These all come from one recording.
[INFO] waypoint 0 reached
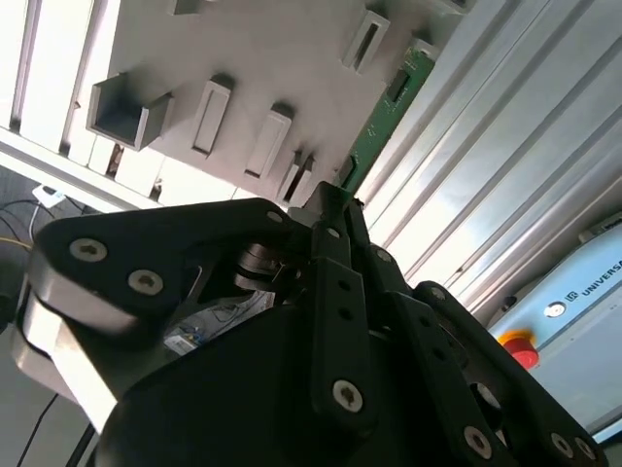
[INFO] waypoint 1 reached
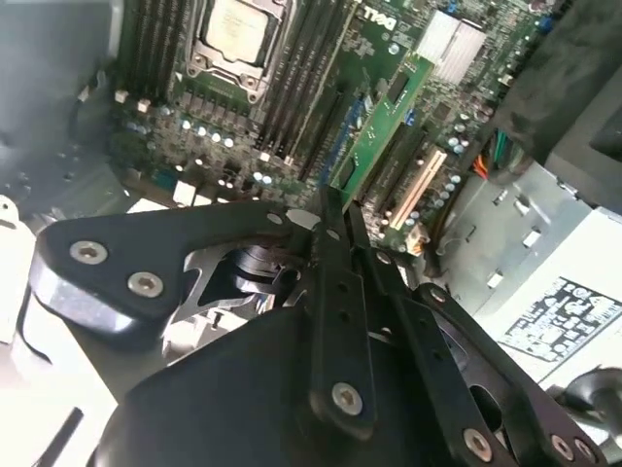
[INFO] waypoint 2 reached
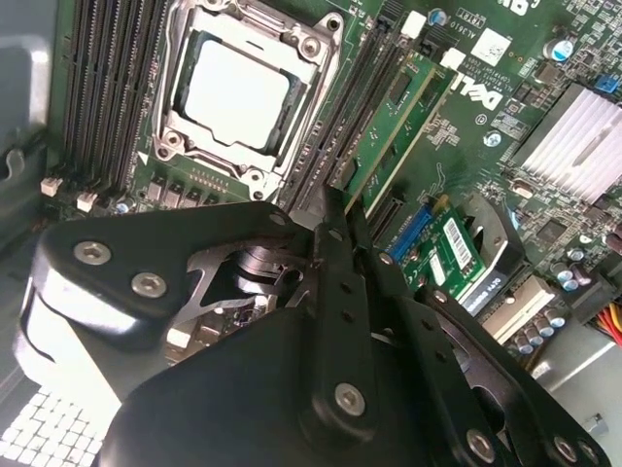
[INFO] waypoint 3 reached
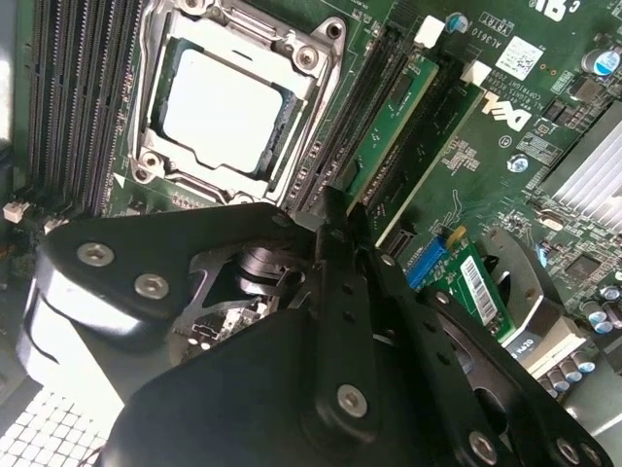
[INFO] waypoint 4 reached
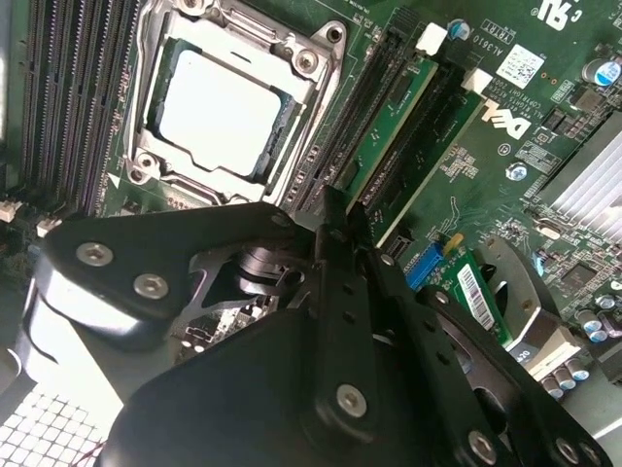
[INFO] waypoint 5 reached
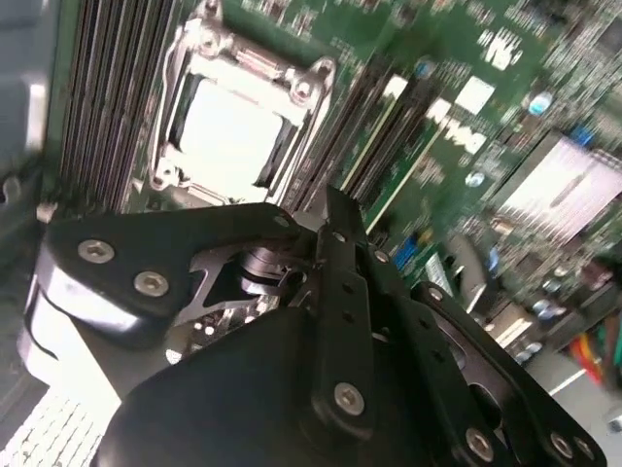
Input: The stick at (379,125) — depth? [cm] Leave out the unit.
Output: 18.7
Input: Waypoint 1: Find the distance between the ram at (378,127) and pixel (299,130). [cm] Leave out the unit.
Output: 19.6
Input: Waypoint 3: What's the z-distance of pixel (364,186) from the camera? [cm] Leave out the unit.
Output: 15.2
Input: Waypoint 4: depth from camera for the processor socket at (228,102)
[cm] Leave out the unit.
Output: 15.3
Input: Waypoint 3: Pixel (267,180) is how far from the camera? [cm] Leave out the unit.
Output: 17.4
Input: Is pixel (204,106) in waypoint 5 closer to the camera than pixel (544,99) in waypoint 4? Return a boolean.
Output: False
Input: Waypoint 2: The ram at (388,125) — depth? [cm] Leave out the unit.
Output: 15.6
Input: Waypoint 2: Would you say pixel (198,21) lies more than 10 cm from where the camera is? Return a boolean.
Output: True
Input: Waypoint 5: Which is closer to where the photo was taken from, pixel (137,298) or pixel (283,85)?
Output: pixel (137,298)
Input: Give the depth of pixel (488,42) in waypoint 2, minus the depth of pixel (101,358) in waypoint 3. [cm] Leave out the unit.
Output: 9.8
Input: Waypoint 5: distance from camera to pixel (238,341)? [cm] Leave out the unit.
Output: 7.7
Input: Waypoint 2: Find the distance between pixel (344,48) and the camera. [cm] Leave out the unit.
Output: 17.4
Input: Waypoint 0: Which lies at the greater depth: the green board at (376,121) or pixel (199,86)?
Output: pixel (199,86)
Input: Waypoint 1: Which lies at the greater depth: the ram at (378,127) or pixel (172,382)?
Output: ram at (378,127)
